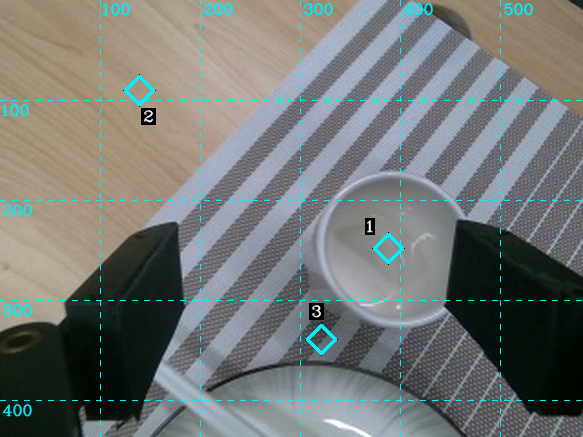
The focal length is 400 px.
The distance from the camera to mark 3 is 21 cm.
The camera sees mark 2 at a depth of 24 cm.
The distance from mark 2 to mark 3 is 18 cm.
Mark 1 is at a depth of 22 cm.
